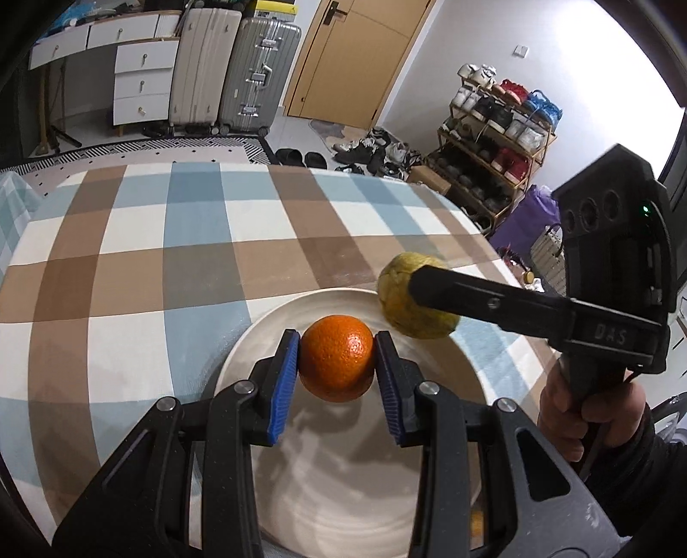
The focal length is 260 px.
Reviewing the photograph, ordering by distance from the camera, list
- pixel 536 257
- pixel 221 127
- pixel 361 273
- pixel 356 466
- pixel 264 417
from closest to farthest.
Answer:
pixel 264 417
pixel 356 466
pixel 361 273
pixel 536 257
pixel 221 127

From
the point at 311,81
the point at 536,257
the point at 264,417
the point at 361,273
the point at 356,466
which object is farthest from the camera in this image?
the point at 311,81

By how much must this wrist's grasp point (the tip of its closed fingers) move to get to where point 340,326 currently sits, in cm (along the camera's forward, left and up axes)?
(-1.4, -0.2, 1.0)

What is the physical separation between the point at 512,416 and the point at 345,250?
10.78 inches

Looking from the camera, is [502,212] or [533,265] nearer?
[533,265]

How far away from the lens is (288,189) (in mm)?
364

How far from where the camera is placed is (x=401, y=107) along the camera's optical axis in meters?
2.456

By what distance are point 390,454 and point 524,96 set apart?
1977 millimetres

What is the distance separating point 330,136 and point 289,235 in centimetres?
223.6

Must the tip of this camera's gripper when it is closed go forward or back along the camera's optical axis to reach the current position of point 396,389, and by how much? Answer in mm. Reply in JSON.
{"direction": "back", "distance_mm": 52}

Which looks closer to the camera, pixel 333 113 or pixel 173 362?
pixel 173 362

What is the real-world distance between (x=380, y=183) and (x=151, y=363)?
46.2 cm

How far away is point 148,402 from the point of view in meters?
0.135

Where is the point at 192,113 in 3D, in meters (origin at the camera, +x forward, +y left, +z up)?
(1.253, 0.903, 0.978)

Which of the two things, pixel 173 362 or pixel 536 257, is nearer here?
pixel 173 362

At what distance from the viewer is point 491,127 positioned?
132.9 centimetres

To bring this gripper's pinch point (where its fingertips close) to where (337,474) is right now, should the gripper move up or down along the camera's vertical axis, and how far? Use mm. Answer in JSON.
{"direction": "down", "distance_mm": 113}

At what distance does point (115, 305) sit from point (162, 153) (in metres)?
1.481

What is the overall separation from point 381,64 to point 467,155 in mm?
1443

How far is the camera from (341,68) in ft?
6.852

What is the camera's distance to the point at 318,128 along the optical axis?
7.379 feet

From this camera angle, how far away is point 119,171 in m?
0.264

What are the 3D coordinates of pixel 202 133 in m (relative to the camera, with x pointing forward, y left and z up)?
(1.412, 0.890, 0.898)

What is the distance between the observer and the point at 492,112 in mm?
1289

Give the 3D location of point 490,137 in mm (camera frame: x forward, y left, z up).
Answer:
(1459, -1082, 926)

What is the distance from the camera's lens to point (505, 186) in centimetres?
152.3

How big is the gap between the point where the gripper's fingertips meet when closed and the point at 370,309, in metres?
0.111
